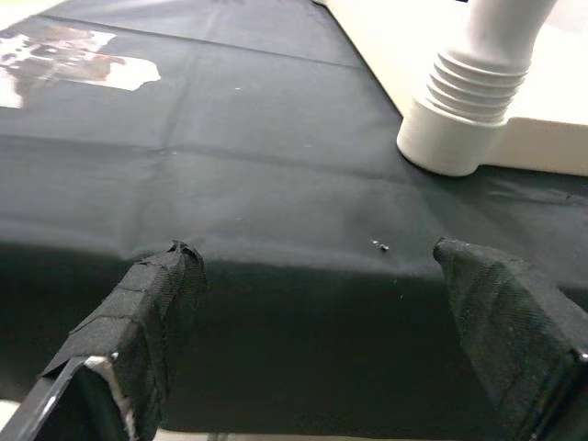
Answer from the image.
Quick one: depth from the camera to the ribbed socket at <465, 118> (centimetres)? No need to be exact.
21 centimetres
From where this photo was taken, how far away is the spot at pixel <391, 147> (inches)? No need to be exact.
10 inches
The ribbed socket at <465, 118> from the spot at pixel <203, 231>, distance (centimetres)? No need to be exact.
15 centimetres
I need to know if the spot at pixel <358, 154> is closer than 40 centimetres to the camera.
yes
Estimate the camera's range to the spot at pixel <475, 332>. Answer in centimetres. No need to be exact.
8 centimetres
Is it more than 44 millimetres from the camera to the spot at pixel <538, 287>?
yes
